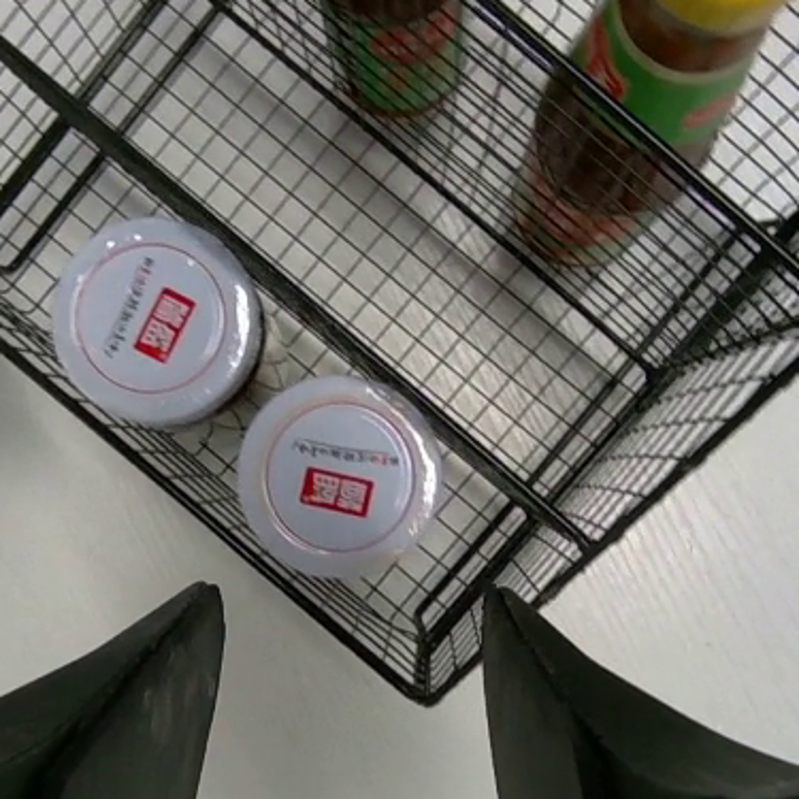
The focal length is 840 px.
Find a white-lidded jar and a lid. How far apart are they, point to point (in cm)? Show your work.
White-lidded jar: at (339, 465), depth ≈ 24.6 cm
Lid: at (156, 305), depth ≈ 24.5 cm
Offset across the image ≈ 7.2 cm
Depth offset = 24.6 − 24.5 = 0.1 cm
Total distance = √(offset across the image² + depth offset²) = √(7.2² + 0.1²) = 7.2 cm
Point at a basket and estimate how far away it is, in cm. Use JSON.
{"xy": [13, 120], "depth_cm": 37.5}
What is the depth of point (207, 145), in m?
0.37
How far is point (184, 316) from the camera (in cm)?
24.5
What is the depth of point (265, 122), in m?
0.37
